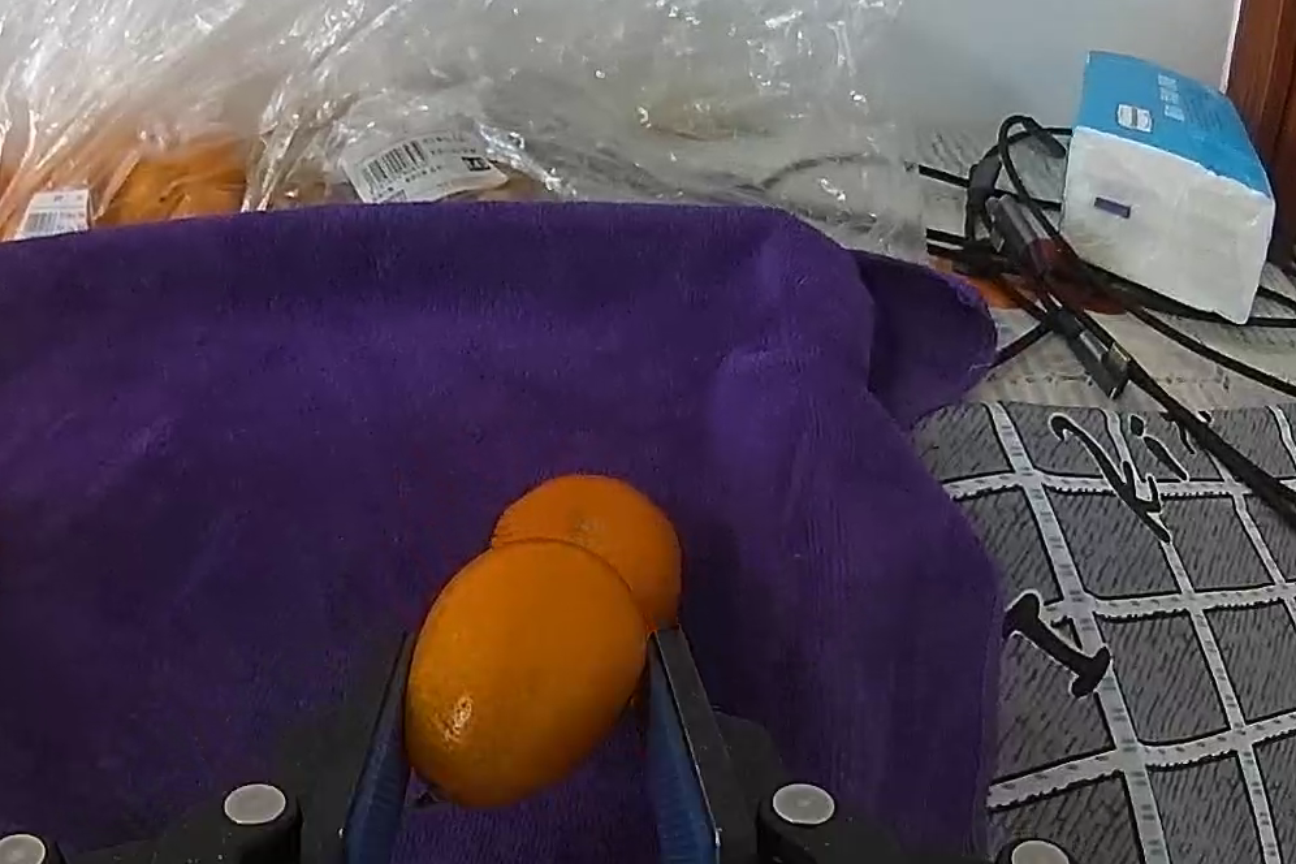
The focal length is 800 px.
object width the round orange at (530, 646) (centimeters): 2.9
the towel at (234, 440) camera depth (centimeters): 22.3
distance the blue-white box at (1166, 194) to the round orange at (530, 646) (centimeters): 28.2
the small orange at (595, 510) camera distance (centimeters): 15.6
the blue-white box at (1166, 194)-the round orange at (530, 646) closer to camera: round orange
